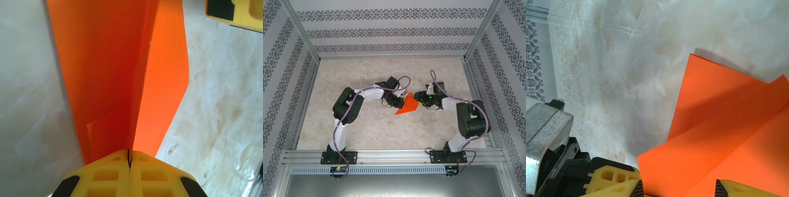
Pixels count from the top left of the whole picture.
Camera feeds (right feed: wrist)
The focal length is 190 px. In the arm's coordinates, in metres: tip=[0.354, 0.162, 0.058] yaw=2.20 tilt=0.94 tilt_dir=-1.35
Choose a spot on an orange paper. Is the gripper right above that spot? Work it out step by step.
Orange paper: at (741, 140)
Spot straight below the gripper: (734, 166)
Error right in the image ≈ 0.006 m
Error up in the image ≈ 0.019 m
Image right, in the arm's axes = (cos(yaw), sin(yaw)) = (cos(2.20), sin(2.20)) = (-0.589, 0.808)
Image up, in the arm's axes = (-sin(yaw), cos(yaw)) = (-0.808, -0.589)
Move = error right · image right + error up · image up = 0.006 · (-0.589, 0.808) + 0.019 · (-0.808, -0.589) = (-0.019, -0.006) m
Goal = tip + move = (0.354, 0.162) + (-0.019, -0.006) = (0.335, 0.156) m
Distance to move = √((-0.019)² + (-0.006)²) = 0.01992 m
Lined up (within 0.02 m)? 0.01992 < 0.02, so yes
